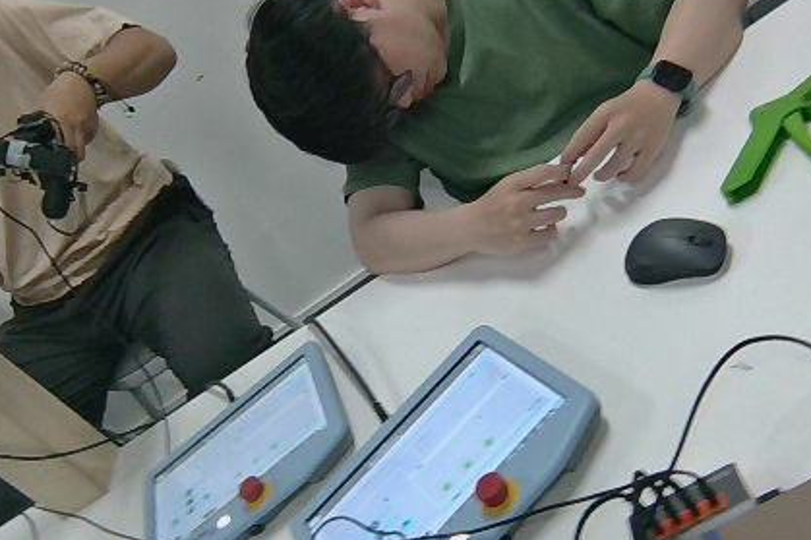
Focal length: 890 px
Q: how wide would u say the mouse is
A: 6.3cm
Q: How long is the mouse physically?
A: 9.4cm
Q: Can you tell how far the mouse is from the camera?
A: 86.0cm
